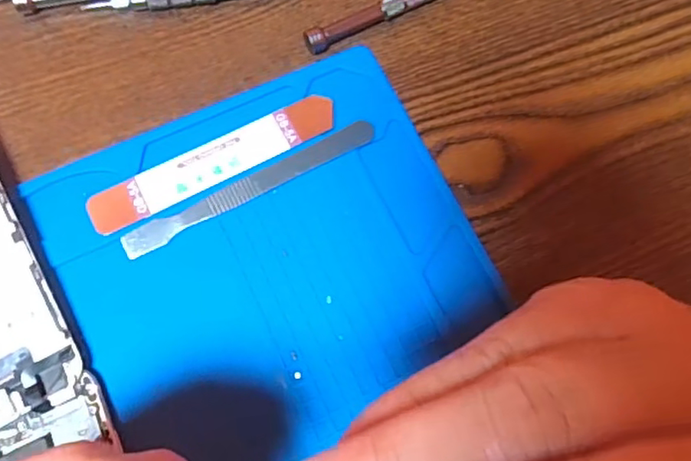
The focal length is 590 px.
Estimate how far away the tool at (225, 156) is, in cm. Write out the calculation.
Opposite edges: (91, 220), (332, 105)
Real size parallel to the image plane ≈ 12.0 cm
Size in pixels = √((332 − 91)² + (220 − 105)²) = 267 px
Distance = focal length × real size / size in pixels = 590 × 12.0 / 267 = 26.5 cm
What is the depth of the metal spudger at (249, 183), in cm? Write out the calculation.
Opposite edges: (124, 250), (372, 125)
Real size parallel to the image plane ≈ 12.5 cm
Size in pixels = √((372 − 124)² + (250 − 125)²) = 278 px
Distance = focal length × real size / size in pixels = 590 × 12.5 / 278 = 26.5 cm
